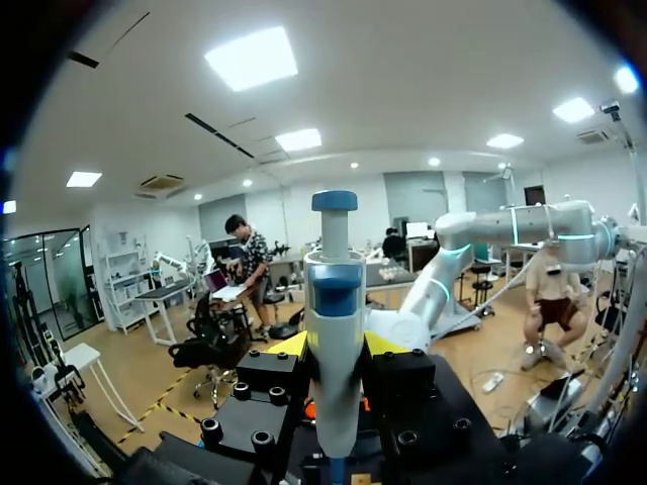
Pixel (403, 124) is it farther from camera than the pipette at (334, 293)? True or false? -> True
For pixel (346, 130) and pixel (449, 109), which is farther from the camera? -> Pixel (346, 130)
Pixel (246, 91) and pixel (394, 200): which one is nearer to the camera? -> Pixel (246, 91)
Calculate the distance from pixel (394, 200) to pixel (246, 91). A rough figure will do. -> 4.5m
Looking at this photo, what's the depth of pixel (298, 175)? A rough figure will do. -> 4.6m
